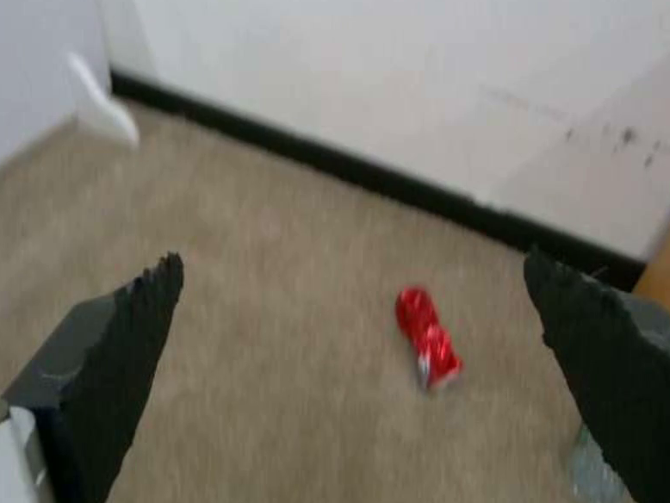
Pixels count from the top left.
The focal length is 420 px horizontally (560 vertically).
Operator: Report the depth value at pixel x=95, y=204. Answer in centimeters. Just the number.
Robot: 70.8
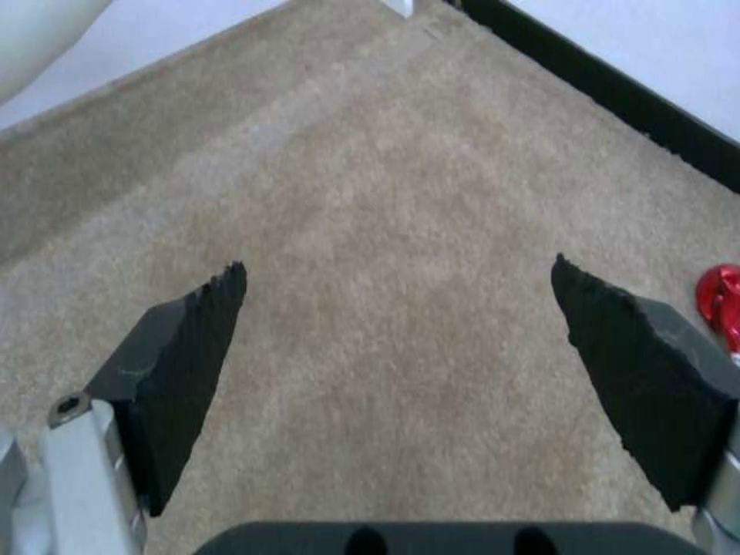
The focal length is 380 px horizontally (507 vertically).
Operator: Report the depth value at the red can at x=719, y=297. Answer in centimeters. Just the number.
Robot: 43.9
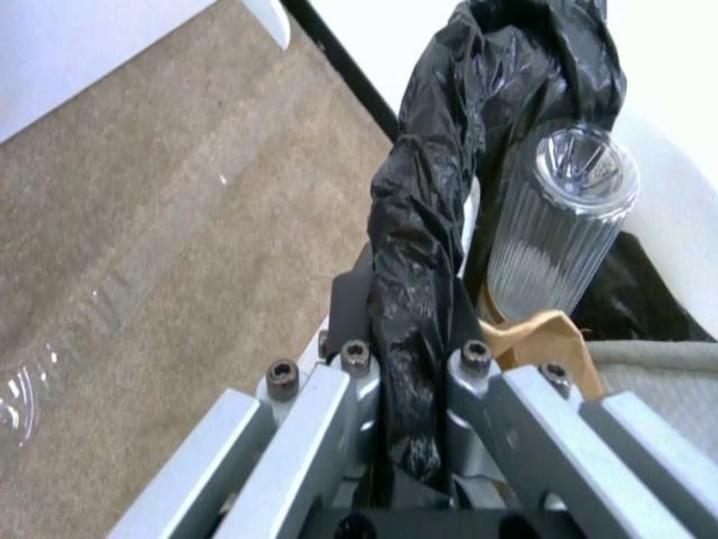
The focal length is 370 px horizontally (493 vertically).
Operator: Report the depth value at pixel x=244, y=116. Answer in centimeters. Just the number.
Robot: 70.6
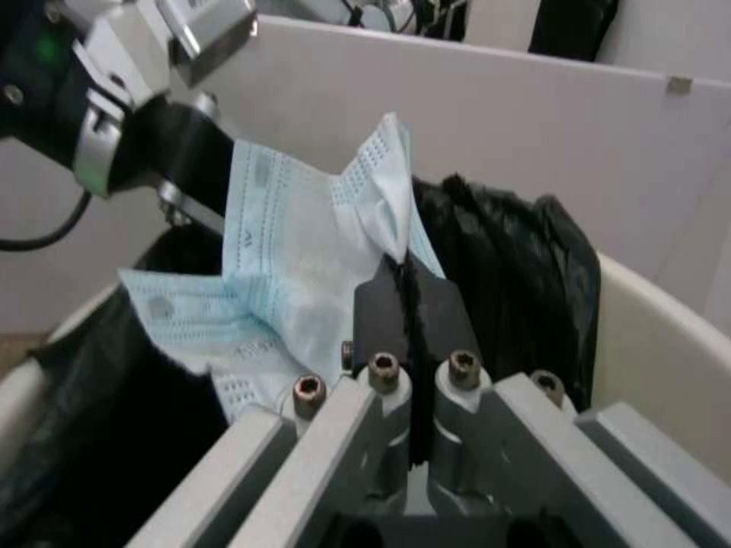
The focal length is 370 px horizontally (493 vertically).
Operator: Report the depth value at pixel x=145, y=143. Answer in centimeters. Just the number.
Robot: 16.2
